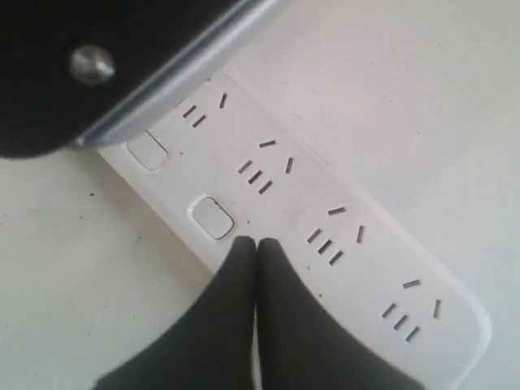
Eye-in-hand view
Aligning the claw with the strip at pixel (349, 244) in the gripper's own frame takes 1.7 inches to the right and 0.8 inches down.
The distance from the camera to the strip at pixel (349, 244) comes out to 7.3 inches.
